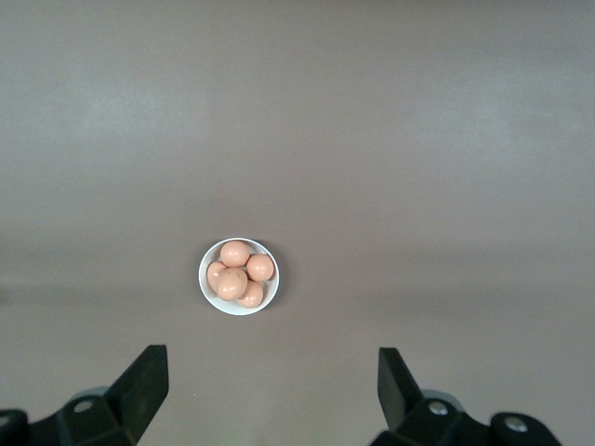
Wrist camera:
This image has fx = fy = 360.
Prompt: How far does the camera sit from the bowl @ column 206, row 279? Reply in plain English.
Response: Seen from the camera, the bowl @ column 206, row 279 lies at a depth of 54.5 centimeters.

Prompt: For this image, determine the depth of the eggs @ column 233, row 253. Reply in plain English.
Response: The eggs @ column 233, row 253 is at a depth of 52.3 centimeters.

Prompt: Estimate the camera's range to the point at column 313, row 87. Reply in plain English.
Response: The point at column 313, row 87 appears at a camera distance of 53.6 centimeters.

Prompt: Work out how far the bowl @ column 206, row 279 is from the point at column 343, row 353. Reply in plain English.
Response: Straight-line distance, the bowl @ column 206, row 279 to the point at column 343, row 353: 26.0 centimeters.

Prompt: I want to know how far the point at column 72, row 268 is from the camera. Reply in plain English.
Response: Relative to the camera, the point at column 72, row 268 sits at a depth of 57.5 centimeters.

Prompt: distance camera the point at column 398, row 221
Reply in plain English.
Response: In camera coordinates, the point at column 398, row 221 has a depth of 57.0 centimeters.

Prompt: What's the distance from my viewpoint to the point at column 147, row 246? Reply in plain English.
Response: Seen from the camera, the point at column 147, row 246 lies at a depth of 57.1 centimeters.

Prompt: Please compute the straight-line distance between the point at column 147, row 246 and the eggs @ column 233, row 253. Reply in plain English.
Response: Measured point to point, the point at column 147, row 246 and the eggs @ column 233, row 253 are 15.5 centimeters apart.

